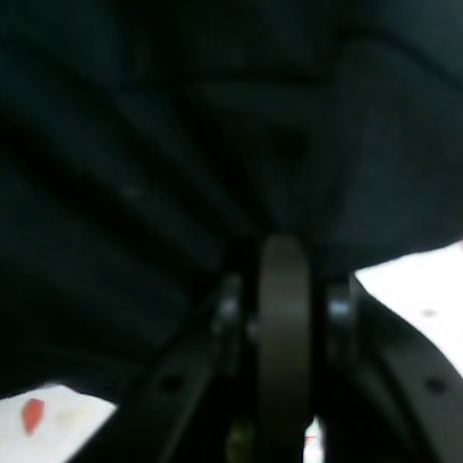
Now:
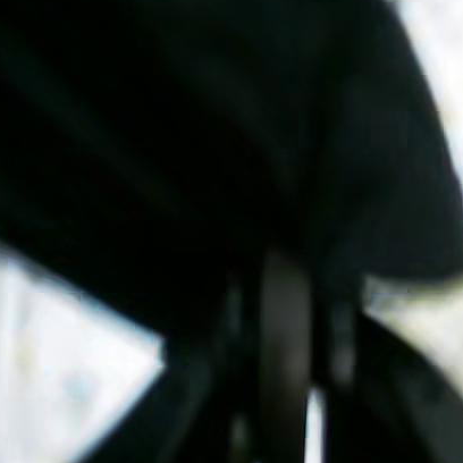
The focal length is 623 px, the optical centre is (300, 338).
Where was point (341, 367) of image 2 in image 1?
on the gripper
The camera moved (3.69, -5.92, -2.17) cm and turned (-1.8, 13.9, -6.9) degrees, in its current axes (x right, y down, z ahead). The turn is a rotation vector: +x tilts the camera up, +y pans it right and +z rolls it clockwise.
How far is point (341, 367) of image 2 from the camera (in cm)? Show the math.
In image 1: it moves with the camera, so can't triangulate
Depth ≈ 9.0 cm
